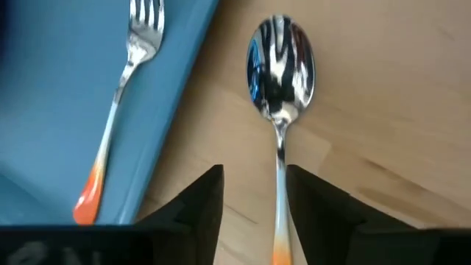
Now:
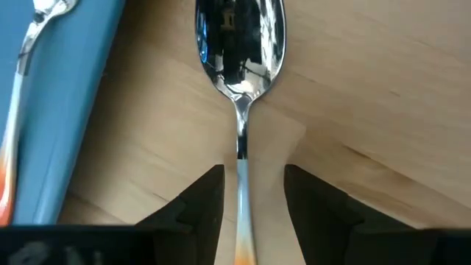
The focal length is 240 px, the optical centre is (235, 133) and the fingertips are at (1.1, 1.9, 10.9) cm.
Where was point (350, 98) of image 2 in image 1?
[368, 121]
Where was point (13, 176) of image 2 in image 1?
[102, 178]
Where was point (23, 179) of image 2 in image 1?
[109, 183]
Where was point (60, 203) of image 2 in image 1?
[139, 202]
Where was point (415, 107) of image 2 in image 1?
[422, 128]
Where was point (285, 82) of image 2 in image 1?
[316, 109]
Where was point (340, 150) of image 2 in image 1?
[362, 163]
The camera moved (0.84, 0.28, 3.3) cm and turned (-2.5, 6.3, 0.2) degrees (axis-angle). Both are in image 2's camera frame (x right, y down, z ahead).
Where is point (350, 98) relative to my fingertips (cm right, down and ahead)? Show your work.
Same point in image 1: (368, 121)
Lens distortion: small
Without the rotation = (368, 121) rotated by (2.5, -6.3, -0.2) degrees = (336, 111)
Disparity in x = 336 − 350 = -14 px
Pixels from centre = 336 − 235 = 101 px
Depth = (focal length × move right − pixels from centre × move ahead) ÷ disparity = (240 × 0.84 − 101 × 3.3) ÷ (-14) = (201.6 − 333.3) ÷ (-14) = -131.7 ÷ (-14) = 9.4 cm
Right of the camera = (x − centre x) × depth ÷ focal length = (350 − 235) × 9.4 ÷ 240 = 4.5 cm
Down from the camera = (y − centre y) × depth ÷ focal length = (98 − 133) × 9.4 ÷ 240 = -1.4 cm
Offset = (right, down, depth) − fingertips = (4.5, -1.4, 9.4) − (1.1, 1.9, 10.9) = (3.4, -3.3, -1.5) cm
Between the fingers? no
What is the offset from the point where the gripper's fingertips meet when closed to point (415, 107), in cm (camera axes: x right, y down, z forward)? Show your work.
Same point in image 1: (422, 128)
Lens distortion: small
Without the rotation = (422, 128) rotated by (2.5, -6.3, -0.2) degrees = (383, 118)
Disparity in x = 383 − 415 = -32 px
Pixels from centre = 383 − 235 = 148 px
Depth = (focal length × move right − pixels from centre × move ahead) ÷ disparity = (240 × 0.84 − 148 × 3.3) ÷ (-32) = (201.6 − 488.4) ÷ (-32) = -286.8 ÷ (-32) = 9.0 cm
Right of the camera = (x − centre x) × depth ÷ focal length = (415 − 235) × 9.0 ÷ 240 = 6.8 cm
Down from the camera = (y − centre y) × depth ÷ focal length = (107 − 133) × 9.0 ÷ 240 = -1.0 cm
Offset = (right, down, depth) − fingertips = (6.8, -1.0, 9.0) − (1.1, 1.9, 10.9) = (5.7, -2.9, -1.9) cm
Between the fingers? no
